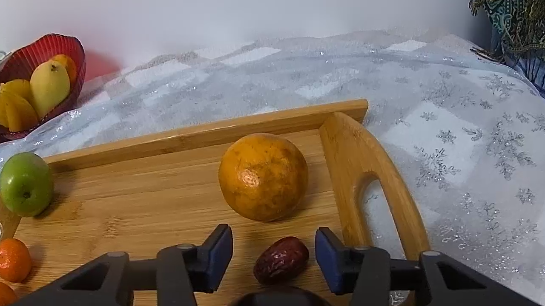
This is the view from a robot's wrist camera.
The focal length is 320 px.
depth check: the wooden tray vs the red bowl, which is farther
the red bowl
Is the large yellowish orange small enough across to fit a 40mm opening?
nope
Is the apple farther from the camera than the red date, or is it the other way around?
the apple
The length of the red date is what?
33mm
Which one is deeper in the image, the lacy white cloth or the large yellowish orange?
the lacy white cloth
